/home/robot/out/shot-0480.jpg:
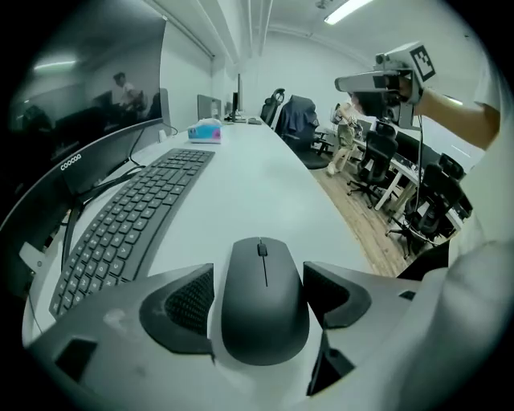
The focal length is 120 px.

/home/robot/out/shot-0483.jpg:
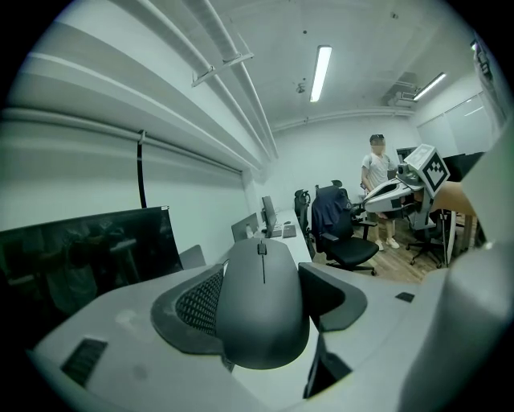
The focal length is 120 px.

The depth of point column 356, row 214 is 225 centimetres.
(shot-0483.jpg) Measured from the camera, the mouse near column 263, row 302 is 6 centimetres away.
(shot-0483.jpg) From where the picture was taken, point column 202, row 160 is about 120 centimetres away.
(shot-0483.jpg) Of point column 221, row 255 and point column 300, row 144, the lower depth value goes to point column 221, row 255.
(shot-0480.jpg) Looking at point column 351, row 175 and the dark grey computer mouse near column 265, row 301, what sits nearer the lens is the dark grey computer mouse near column 265, row 301.
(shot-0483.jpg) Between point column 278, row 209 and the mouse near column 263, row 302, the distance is 306 centimetres.
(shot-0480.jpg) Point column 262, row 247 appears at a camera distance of 11 centimetres.
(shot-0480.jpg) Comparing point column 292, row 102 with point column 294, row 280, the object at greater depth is point column 292, row 102.
